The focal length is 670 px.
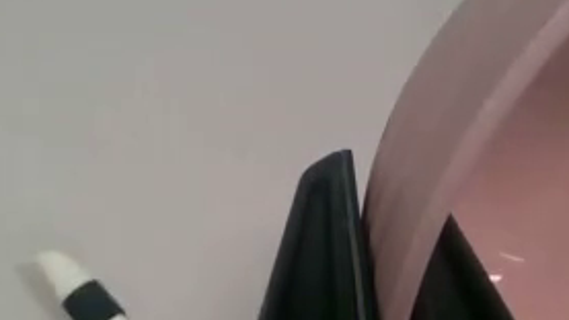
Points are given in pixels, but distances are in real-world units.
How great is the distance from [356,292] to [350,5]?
660 mm

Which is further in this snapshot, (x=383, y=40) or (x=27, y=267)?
(x=383, y=40)

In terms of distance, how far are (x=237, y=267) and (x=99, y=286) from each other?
0.295 ft

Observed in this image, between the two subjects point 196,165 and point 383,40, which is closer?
point 196,165

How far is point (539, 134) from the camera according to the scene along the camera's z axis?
140 mm

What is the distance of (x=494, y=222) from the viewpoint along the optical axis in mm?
144

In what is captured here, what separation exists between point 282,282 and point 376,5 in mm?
681

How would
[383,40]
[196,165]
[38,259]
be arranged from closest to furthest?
[38,259] < [196,165] < [383,40]

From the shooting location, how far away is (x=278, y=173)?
495 mm

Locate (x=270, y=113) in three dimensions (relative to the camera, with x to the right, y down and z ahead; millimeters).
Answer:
(-11, -36, 543)

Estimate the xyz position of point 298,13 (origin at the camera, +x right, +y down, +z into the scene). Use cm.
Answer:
(1.5, -14.2, 66.8)

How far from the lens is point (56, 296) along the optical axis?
363mm

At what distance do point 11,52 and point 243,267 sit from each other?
23.3 centimetres

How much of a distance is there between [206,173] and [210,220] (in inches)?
1.71

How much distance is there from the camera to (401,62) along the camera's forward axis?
662 millimetres

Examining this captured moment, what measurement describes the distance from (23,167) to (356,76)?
1.030 feet

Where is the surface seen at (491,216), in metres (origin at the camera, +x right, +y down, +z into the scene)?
(0.045, 0.012, 0.143)

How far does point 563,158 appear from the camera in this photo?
0.474ft

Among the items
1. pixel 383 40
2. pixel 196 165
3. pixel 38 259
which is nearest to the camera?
pixel 38 259

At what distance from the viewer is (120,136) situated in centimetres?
47.0

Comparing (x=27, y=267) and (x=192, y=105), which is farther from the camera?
(x=192, y=105)

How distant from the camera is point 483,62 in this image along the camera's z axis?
83 mm

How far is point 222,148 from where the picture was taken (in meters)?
0.50
